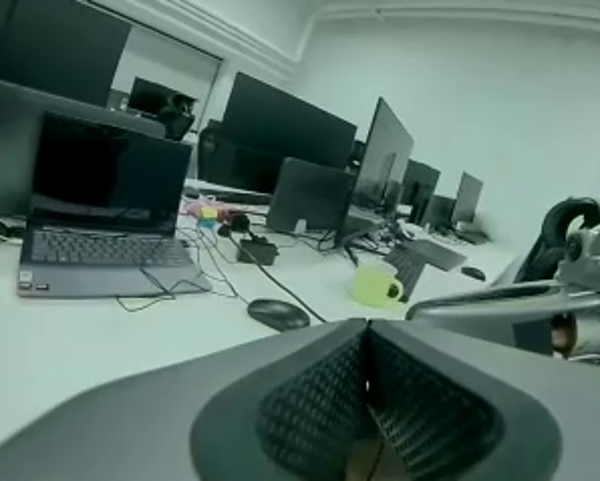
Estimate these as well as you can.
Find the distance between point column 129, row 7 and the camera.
approximately 2.32m

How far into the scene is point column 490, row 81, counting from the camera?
approximately 2.18m

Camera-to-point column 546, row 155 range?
approximately 1.95m

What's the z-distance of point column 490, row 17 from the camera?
approximately 1.96m

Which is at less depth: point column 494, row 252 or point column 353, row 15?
point column 494, row 252

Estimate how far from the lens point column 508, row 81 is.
approximately 2.07m

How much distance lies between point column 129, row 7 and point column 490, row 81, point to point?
approximately 3.59m

